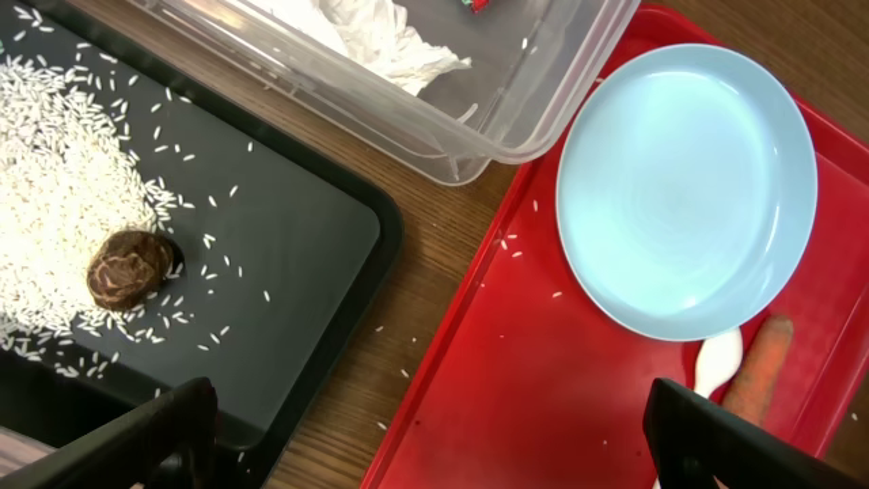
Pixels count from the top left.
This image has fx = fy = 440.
For the fingers to line up with the red tray @ (520, 414), the hand should shift 57 mm right.
In the eye-in-hand camera, the up/down gap between the gripper's aim and the red tray @ (520, 414) is 153 mm down.
Measured at the fingertips, my distance to the black tray @ (306, 226) is 182 mm.
Measured sideways from the fingers, the position of the plate @ (686, 190) is 169 mm right.
